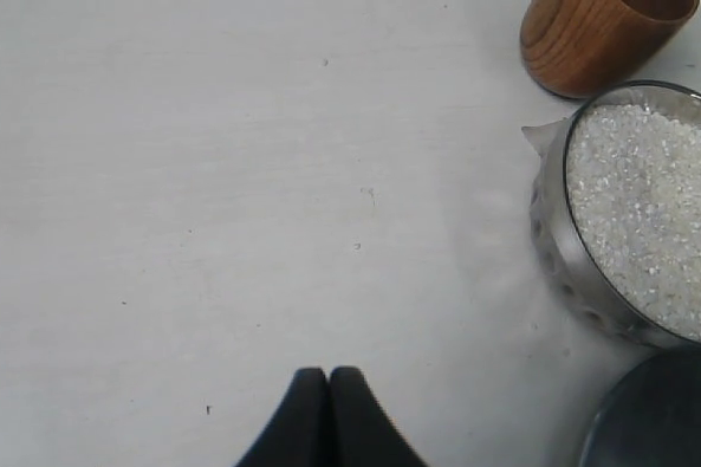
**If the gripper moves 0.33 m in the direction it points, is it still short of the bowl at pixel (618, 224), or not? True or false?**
false

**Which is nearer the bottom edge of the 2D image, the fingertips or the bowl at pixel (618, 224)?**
the fingertips

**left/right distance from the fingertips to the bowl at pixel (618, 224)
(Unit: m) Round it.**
0.14 m right

